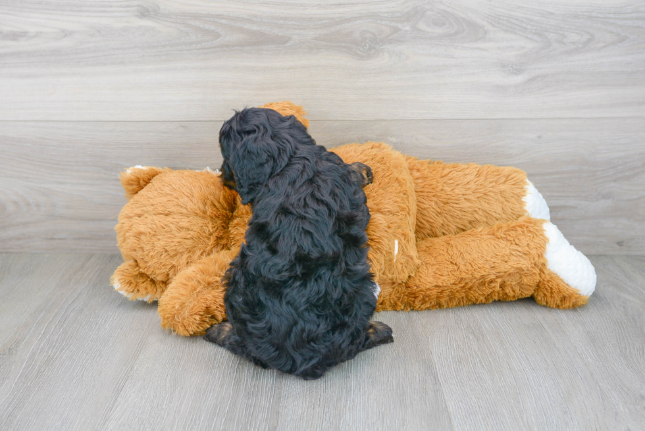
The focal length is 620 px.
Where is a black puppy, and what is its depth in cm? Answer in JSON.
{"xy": [295, 250], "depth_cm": 66.4}
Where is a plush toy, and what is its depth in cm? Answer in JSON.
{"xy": [405, 234], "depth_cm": 77.8}
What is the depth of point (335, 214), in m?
0.68
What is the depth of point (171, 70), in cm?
86.6
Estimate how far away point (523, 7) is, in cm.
83.3
